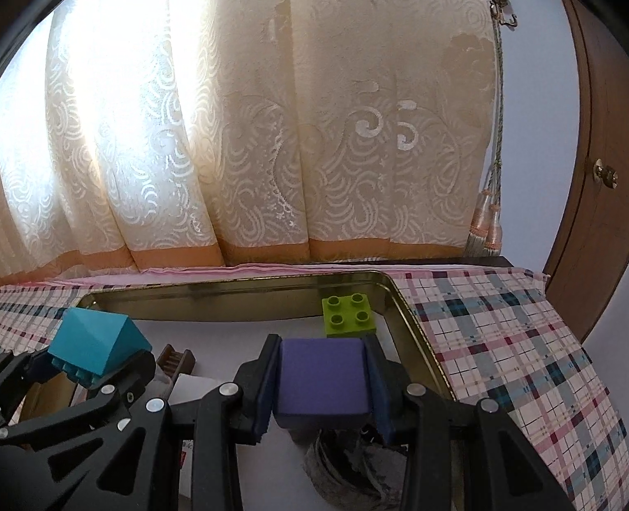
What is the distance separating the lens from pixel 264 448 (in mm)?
115

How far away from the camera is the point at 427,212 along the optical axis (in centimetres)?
26.7

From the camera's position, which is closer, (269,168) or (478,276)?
(269,168)

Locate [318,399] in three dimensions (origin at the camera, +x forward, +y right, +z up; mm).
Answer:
(87, 1, -56)

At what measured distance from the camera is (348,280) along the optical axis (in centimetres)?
19.5

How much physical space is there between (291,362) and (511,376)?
0.19m

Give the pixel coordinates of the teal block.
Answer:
(95,343)

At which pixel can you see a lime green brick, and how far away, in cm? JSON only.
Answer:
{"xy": [350, 316], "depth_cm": 15.6}

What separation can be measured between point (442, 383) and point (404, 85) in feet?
0.77

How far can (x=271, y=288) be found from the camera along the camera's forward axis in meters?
0.19

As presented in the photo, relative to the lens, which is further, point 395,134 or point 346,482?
point 395,134

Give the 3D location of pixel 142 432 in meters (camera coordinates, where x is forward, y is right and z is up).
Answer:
(0.047, -0.052, -0.050)

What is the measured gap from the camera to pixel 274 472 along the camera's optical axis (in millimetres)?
101

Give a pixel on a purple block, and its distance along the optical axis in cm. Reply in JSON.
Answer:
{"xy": [322, 378], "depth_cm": 9.3}

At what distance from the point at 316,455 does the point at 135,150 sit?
11.51 inches

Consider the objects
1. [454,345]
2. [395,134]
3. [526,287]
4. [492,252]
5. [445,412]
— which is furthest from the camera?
[492,252]

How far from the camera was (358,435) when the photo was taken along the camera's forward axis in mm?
95

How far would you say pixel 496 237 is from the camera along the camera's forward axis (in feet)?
1.04

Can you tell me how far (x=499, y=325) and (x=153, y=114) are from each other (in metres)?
0.39

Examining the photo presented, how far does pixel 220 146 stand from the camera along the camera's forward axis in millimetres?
220

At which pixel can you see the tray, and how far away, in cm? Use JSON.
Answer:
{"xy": [416, 334], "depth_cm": 14.1}

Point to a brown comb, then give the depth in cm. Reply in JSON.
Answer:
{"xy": [178, 359], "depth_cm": 15.5}
